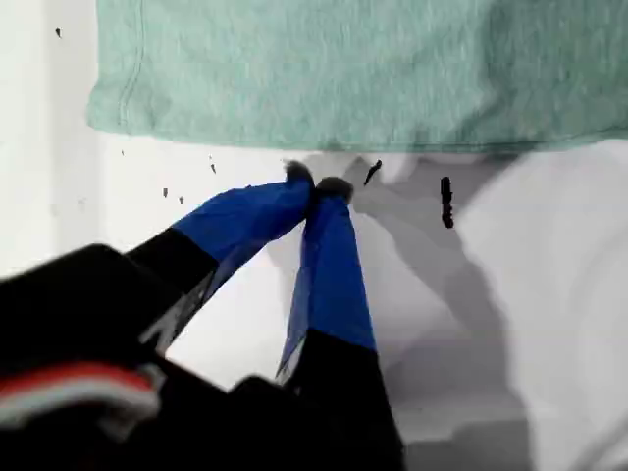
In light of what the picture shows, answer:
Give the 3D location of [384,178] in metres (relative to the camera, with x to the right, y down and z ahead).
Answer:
(0.020, -0.016, 0.134)

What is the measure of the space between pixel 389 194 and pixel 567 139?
4.5 cm

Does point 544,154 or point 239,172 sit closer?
point 544,154

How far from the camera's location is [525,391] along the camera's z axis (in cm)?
12.7

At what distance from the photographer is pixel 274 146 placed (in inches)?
5.95

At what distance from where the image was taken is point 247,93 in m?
0.15

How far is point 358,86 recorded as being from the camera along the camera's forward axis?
0.14 meters

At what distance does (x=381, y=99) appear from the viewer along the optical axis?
133 mm

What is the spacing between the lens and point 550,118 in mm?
114

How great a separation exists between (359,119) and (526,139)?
0.04 meters

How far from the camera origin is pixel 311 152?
0.480 feet

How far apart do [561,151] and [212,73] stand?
0.11 metres

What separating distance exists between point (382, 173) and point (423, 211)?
0.052 feet

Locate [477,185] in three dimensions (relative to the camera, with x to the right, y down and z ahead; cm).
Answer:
(4.2, -1.3, 12.2)

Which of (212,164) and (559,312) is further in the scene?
(212,164)

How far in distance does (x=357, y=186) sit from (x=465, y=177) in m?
0.03

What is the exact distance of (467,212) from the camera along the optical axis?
4.91 inches

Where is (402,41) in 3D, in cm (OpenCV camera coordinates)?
(2.4, -5.1, 12.6)

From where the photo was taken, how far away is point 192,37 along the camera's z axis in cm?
15.7

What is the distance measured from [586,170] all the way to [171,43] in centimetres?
13.1
